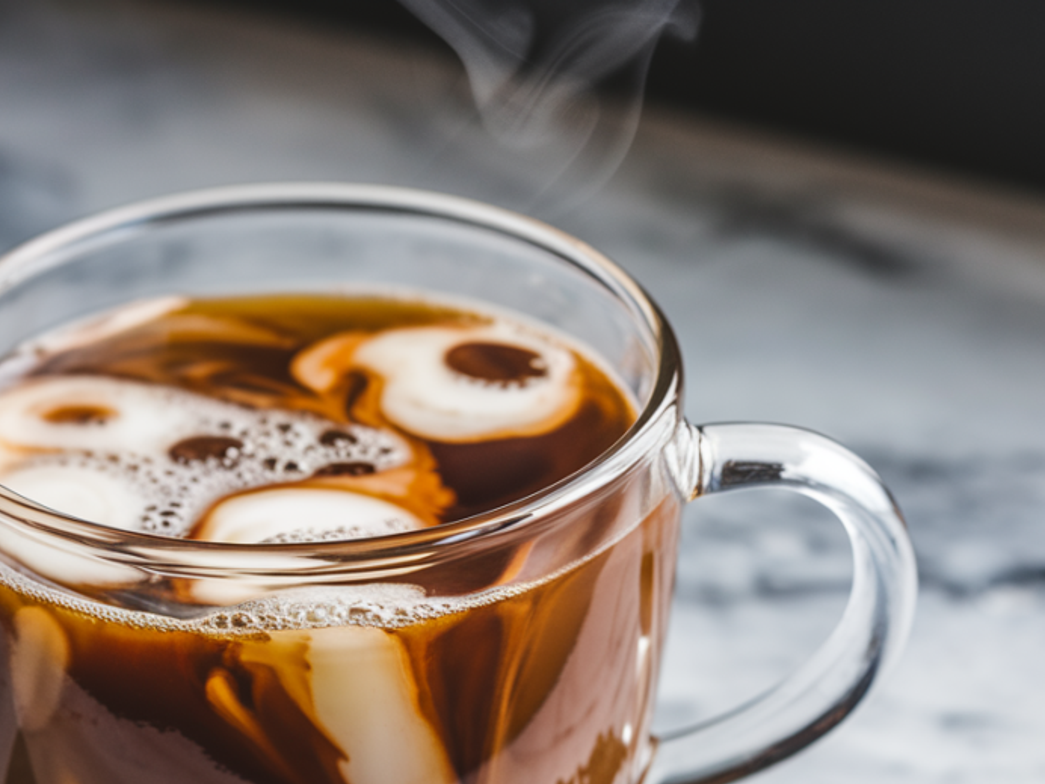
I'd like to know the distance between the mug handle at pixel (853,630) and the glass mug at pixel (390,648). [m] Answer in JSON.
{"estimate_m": 0.068}
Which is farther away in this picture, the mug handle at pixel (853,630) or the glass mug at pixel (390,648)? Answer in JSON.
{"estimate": "mug handle"}
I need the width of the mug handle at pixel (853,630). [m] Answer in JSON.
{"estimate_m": 0.030}
